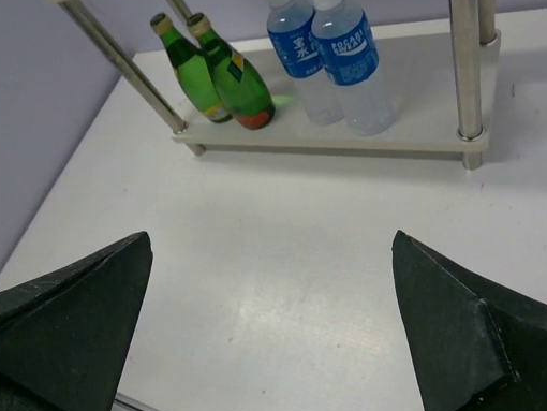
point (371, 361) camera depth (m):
0.48
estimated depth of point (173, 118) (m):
0.70
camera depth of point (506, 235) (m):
0.48
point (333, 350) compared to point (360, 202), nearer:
point (333, 350)
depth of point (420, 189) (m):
0.56
